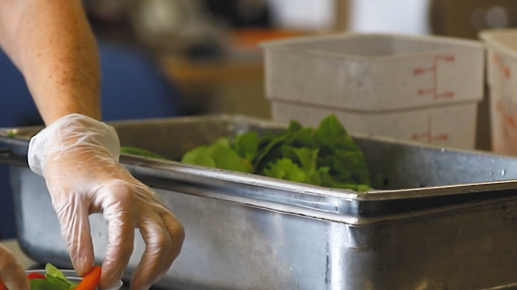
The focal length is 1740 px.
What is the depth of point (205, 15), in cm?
349.1
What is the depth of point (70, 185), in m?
1.411
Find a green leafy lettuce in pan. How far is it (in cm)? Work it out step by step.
Location: (291, 155)
Opposite edges: (188, 152), (362, 159)
Apparent size = sqrt((362 - 188)**2 + (159 - 152)**2) = 174 px
True size ~ 15.1 cm
Depth = focal length * true size / apparent size = 1740 * 15.1 / 174 = 151.0 cm
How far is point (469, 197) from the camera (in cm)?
135.8
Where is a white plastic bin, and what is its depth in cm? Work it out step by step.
Location: (380, 85)
Opposite edges: (266, 72), (483, 96)
Apparent size = sqrt((483 - 266)**2 + (96 - 72)**2) = 218 px
True size ~ 21.4 cm
Depth = focal length * true size / apparent size = 1740 * 21.4 / 218 = 170.8 cm
